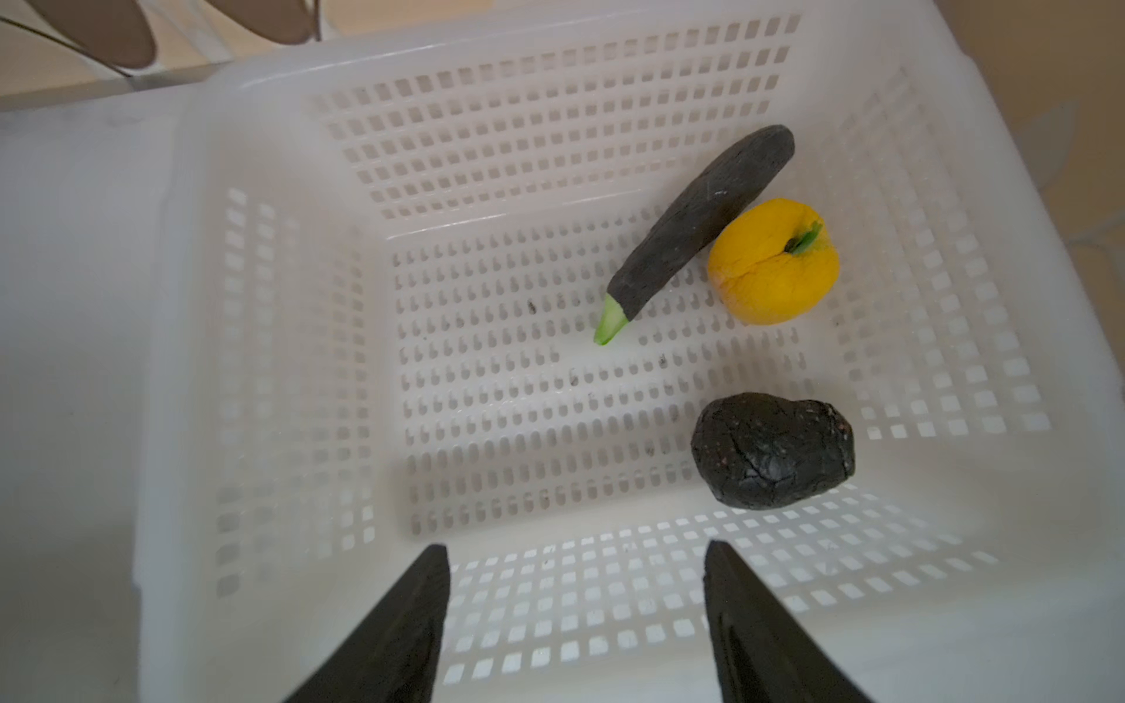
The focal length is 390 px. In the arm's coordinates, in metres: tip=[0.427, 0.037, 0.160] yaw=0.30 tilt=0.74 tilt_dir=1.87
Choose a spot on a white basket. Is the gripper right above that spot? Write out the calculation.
White basket: pixel (181, 304)
Spot straight below the gripper: (573, 502)
Gap right in the image ≈ -0.153 m
Gap up in the image ≈ 0.079 m
Image right, in the arm's axes = (cos(yaw), sin(yaw)) = (cos(0.30), sin(0.30)) = (0.955, 0.296)
Image up, in the arm's axes = (-sin(yaw), cos(yaw)) = (-0.296, 0.955)
Move = gap right × image right + gap up × image up = -0.153 × (0.955, 0.296) + 0.079 × (-0.296, 0.955) = (-0.169, 0.030) m
Target = tip + move = (0.427, 0.037) + (-0.169, 0.030) = (0.258, 0.067) m
Length of the move = √((-0.169)² + 0.030²) = 0.172 m
Lined up (within 0.02 m)? 0.172 ≥ 0.02, so no
